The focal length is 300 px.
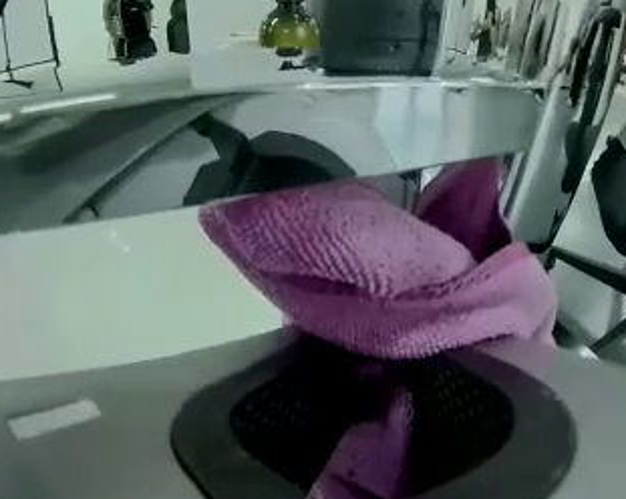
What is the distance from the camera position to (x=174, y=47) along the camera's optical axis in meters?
1.564

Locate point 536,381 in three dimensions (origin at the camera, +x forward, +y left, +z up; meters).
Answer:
(0.063, -0.052, -0.036)

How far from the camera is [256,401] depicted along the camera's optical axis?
0.075 m

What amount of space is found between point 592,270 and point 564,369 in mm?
902

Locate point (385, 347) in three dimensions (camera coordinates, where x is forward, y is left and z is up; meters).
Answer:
(0.092, -0.021, -0.030)

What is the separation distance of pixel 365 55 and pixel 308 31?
87.7 centimetres

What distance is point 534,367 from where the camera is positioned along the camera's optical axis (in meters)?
0.068

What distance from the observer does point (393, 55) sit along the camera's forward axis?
0.929 m

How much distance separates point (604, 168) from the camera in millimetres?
448

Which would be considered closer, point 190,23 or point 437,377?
point 437,377

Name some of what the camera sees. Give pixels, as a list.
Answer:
- cloth [375, 266]

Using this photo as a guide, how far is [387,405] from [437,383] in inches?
0.95

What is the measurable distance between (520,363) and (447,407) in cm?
2.7

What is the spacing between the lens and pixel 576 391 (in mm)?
55

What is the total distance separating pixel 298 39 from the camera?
0.224 m

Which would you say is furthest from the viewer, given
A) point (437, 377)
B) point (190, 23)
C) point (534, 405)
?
point (190, 23)

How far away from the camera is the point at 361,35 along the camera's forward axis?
2.876 ft
